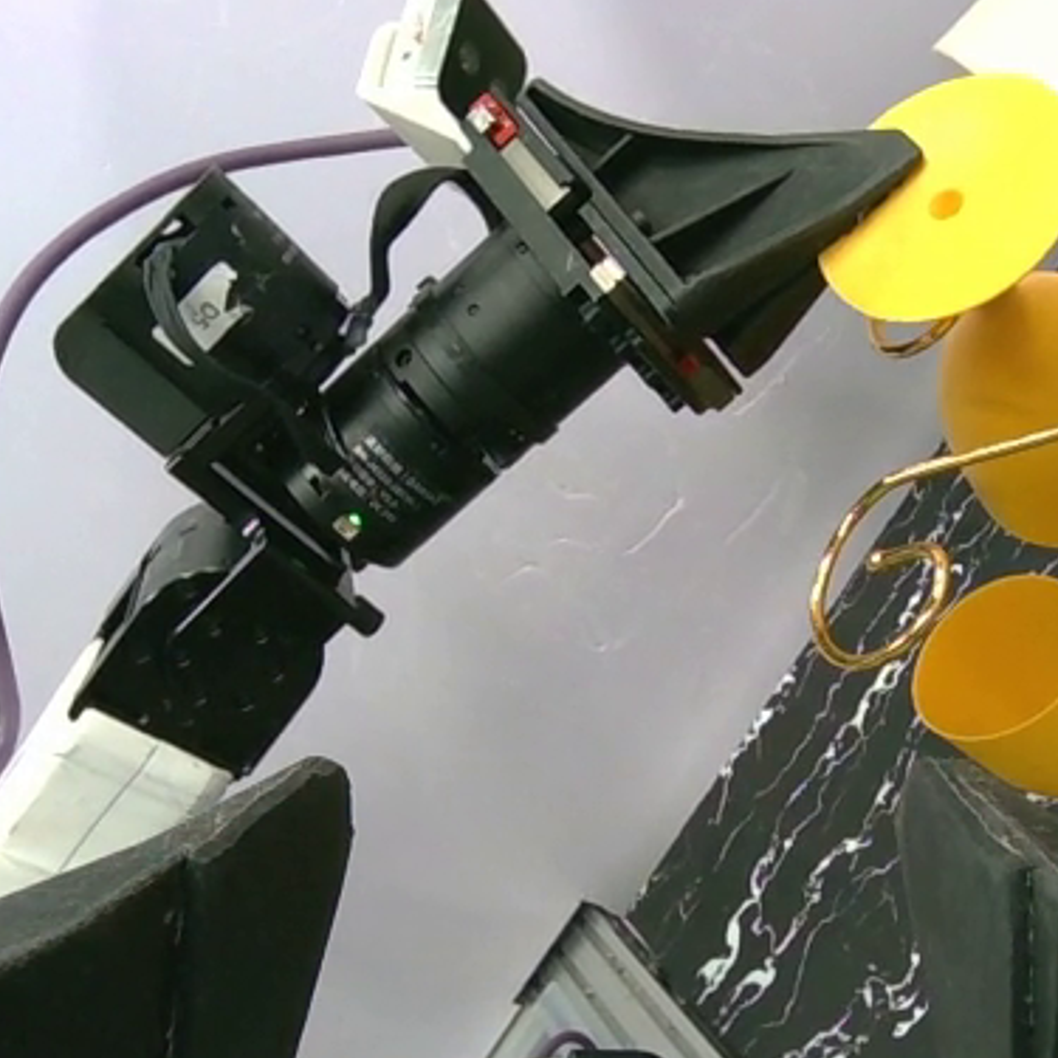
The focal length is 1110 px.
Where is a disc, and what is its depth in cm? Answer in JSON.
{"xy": [994, 193], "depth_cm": 29.1}
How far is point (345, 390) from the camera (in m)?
0.333
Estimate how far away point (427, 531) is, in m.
0.354
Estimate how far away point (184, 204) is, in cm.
28.8
